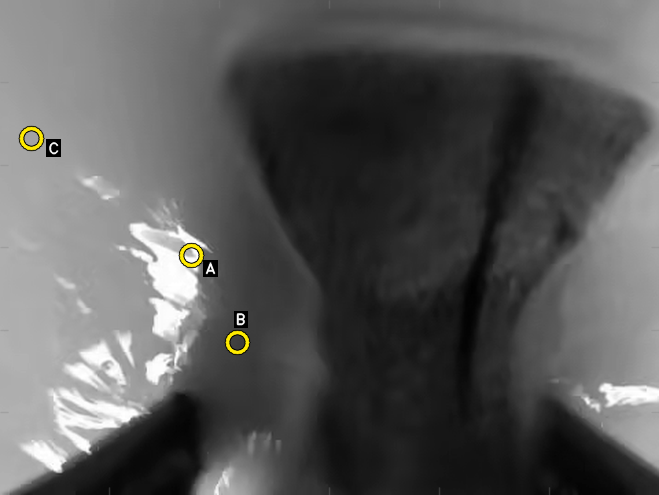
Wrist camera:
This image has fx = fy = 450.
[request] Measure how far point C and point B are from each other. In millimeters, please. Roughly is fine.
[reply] 47 millimeters
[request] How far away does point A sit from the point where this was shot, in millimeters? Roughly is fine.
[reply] 77 millimeters
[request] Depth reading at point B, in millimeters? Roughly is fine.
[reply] 85 millimeters
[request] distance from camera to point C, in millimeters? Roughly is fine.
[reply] 73 millimeters
